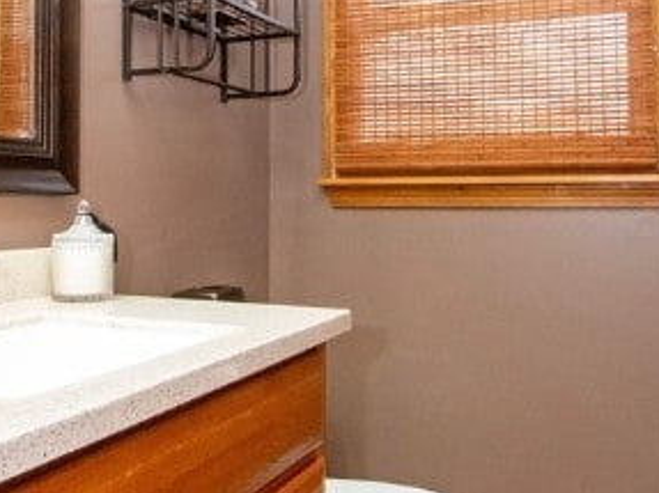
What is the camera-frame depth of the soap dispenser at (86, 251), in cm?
147.9
